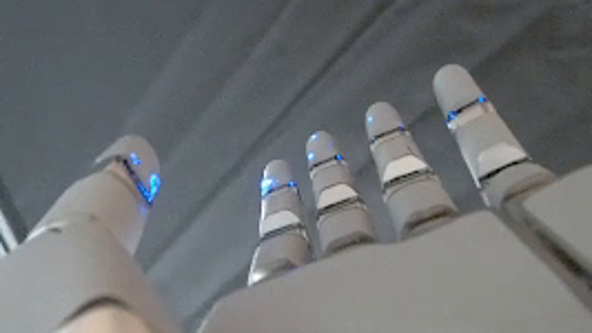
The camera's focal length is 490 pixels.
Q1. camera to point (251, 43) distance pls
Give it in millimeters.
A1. 591 mm

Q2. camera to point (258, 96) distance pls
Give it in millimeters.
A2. 592 mm

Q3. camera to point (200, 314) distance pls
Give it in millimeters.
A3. 647 mm

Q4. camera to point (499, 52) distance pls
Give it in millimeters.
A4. 486 mm

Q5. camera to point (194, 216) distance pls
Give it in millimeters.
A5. 640 mm

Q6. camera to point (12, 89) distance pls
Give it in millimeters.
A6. 767 mm

